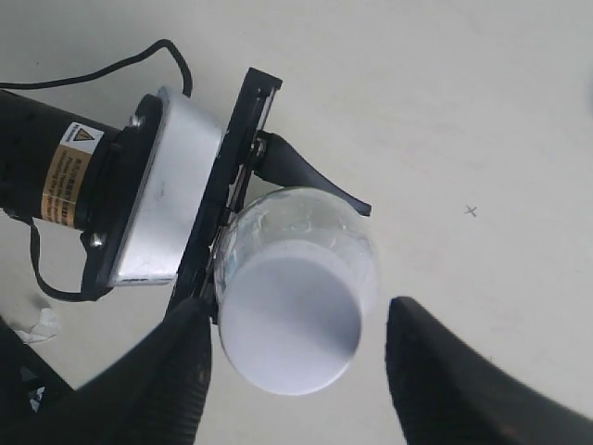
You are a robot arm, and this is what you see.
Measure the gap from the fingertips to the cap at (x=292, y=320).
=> 0.5 cm
